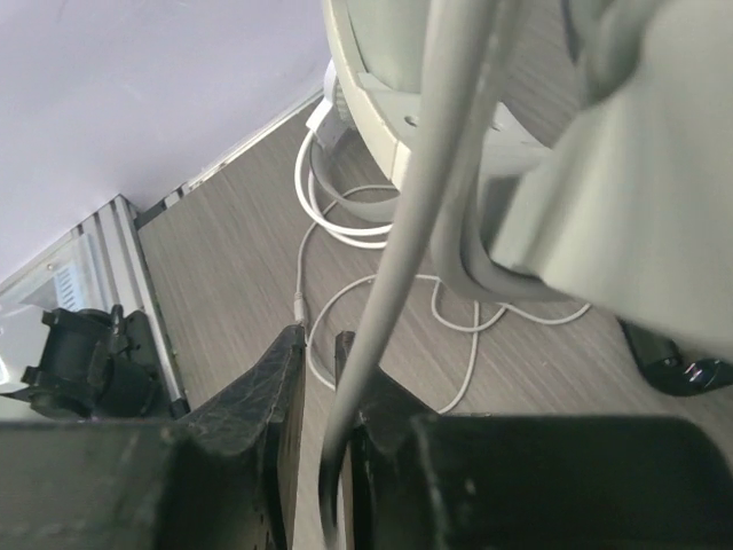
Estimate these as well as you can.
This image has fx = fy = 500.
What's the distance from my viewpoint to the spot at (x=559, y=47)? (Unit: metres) Approximately 0.524 metres
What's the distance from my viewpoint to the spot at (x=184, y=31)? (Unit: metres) Approximately 0.568 metres
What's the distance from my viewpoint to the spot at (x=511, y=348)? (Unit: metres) Approximately 0.401 metres
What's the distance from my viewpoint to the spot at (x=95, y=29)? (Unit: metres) Approximately 0.519 metres
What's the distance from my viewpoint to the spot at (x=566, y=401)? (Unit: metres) Approximately 0.371 metres
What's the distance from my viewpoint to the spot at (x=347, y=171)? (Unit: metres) Approximately 0.547 metres
